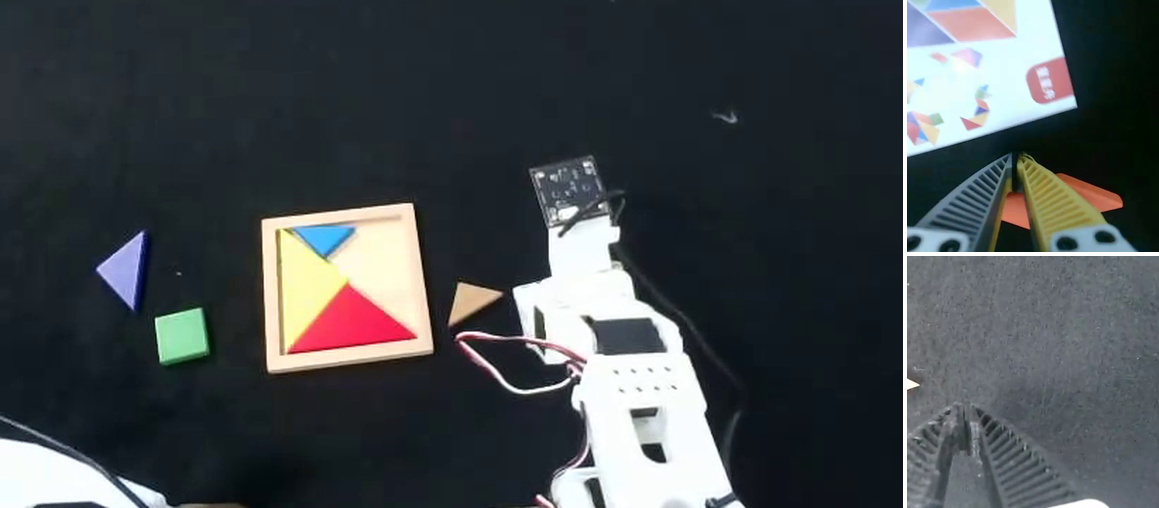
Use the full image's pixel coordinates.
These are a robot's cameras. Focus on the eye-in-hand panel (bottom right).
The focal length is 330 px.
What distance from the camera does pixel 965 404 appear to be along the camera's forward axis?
15.6 centimetres

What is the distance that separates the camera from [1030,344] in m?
0.165

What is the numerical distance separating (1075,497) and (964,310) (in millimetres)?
105

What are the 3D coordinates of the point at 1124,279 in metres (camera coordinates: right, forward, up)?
(0.047, 0.175, 0.053)

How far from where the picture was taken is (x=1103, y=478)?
0.562ft

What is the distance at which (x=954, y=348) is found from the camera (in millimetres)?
156

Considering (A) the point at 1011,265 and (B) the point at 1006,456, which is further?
(A) the point at 1011,265

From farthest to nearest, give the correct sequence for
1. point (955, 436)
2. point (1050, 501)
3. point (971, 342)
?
point (971, 342) > point (955, 436) > point (1050, 501)

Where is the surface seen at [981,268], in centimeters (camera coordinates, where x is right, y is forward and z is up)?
(-2.5, 16.0, 5.7)

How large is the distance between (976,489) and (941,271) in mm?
107

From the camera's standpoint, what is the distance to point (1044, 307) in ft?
0.546

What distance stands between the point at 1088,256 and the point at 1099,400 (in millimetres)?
74

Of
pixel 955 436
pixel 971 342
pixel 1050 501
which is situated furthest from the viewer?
pixel 971 342

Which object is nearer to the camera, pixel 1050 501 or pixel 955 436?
pixel 1050 501

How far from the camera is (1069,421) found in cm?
16.8

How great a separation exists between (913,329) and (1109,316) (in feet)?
0.325

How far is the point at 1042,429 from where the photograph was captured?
16.5 cm

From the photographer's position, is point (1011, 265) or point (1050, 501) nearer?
point (1050, 501)

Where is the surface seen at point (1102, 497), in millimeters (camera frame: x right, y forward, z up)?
(34, 171, -57)

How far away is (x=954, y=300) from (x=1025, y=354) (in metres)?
0.044

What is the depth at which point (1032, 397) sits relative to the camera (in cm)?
16.4

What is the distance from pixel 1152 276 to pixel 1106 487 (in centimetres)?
11.0

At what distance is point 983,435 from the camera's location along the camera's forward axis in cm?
11.3
